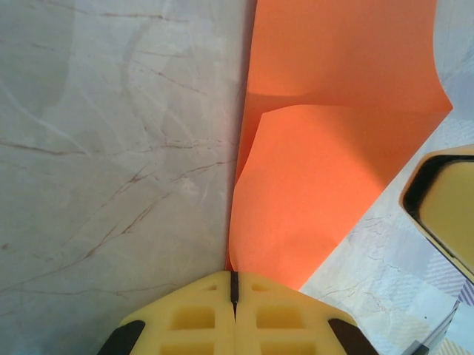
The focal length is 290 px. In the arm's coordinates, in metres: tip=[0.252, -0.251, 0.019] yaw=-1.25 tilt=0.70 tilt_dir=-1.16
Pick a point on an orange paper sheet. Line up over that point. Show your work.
Orange paper sheet: at (346, 97)
Spot straight below the gripper: (231, 284)
Gap right in the picture ≈ 0.048 m
Gap up in the picture ≈ 0.055 m
Picture right, in the arm's axes = (cos(yaw), sin(yaw)) = (cos(-1.25), sin(-1.25)) = (0.315, -0.949)
Picture up, in the arm's axes = (-sin(yaw), cos(yaw)) = (0.949, 0.315)
Move = gap right × picture right + gap up × picture up = 0.048 × (0.315, -0.949) + 0.055 × (0.949, 0.315) = (0.067, -0.028) m
Target = tip + move = (0.252, -0.251) + (0.067, -0.028) = (0.319, -0.279) m
Distance to move = √(0.067² + (-0.028)²) = 0.073 m
Lined up before moving (within 0.02 m)? 0.073 ≥ 0.02, so no
